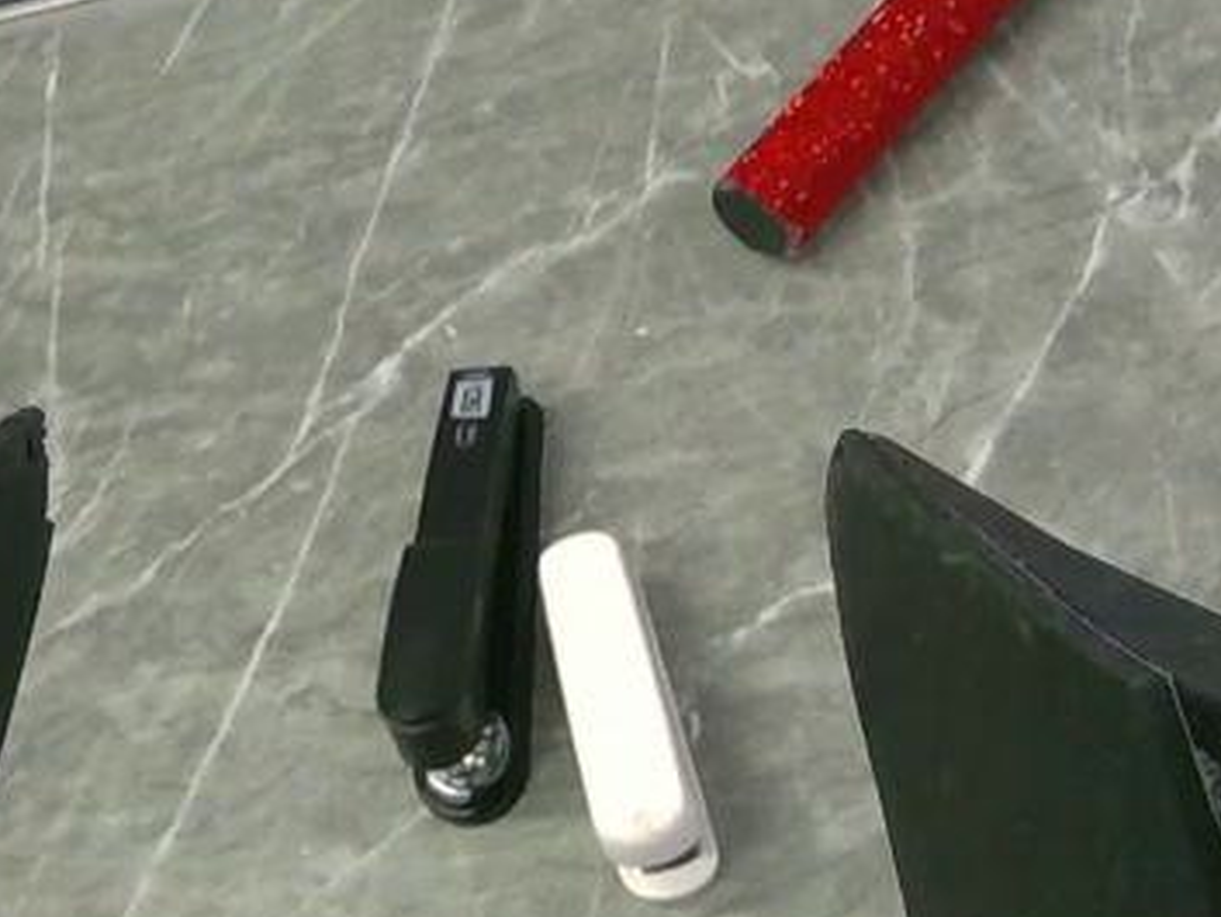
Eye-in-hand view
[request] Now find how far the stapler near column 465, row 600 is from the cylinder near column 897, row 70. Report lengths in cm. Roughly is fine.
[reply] around 26 cm
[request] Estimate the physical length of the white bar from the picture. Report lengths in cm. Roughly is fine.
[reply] around 11 cm
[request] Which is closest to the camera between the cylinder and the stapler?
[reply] the stapler
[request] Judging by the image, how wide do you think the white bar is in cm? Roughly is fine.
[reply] around 3 cm
